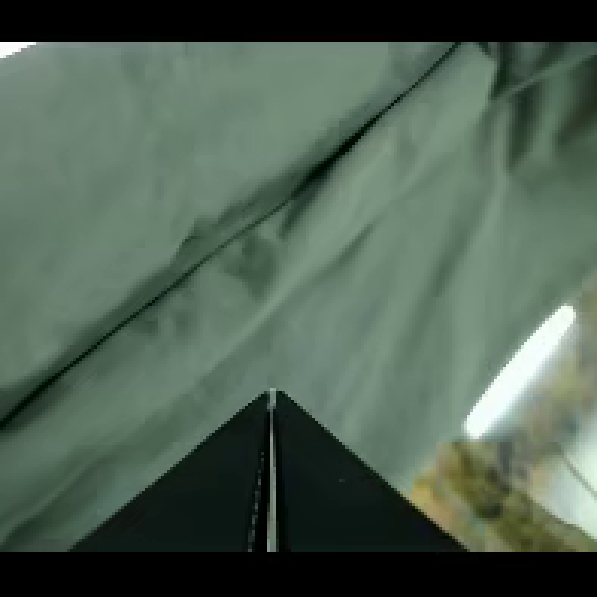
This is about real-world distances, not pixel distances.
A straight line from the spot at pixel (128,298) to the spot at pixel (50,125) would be 68 mm long.
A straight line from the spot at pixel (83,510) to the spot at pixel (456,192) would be 251 mm long.
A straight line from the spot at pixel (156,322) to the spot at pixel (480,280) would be 202 mm long.
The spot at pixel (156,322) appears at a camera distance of 282 mm.
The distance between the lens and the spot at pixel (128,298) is 275 mm.
